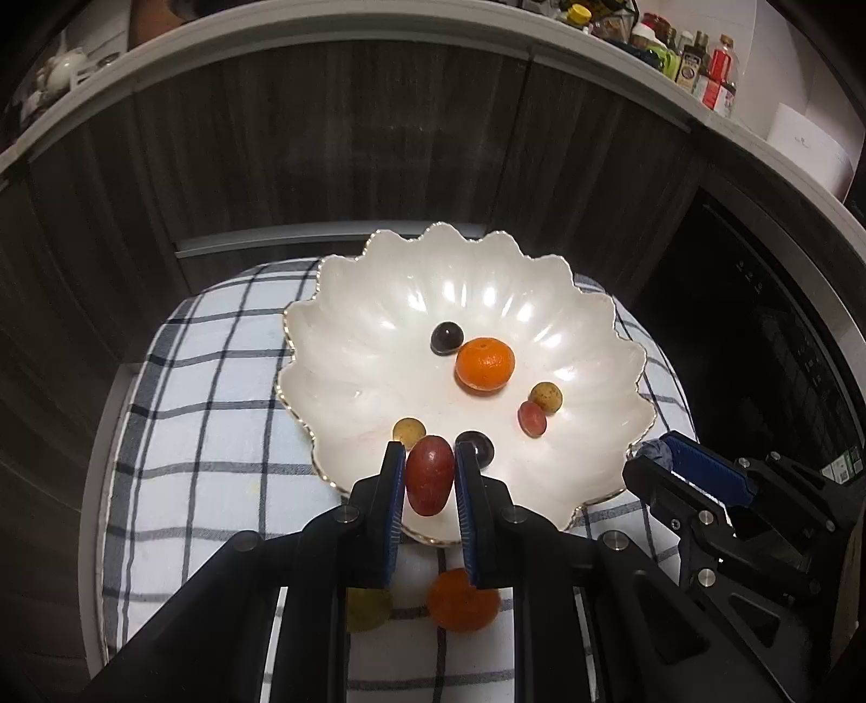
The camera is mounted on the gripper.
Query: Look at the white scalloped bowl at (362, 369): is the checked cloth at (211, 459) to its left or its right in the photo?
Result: Left.
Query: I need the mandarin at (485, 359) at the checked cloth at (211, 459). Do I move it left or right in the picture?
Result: Left.
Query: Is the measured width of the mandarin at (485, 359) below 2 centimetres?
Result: No.
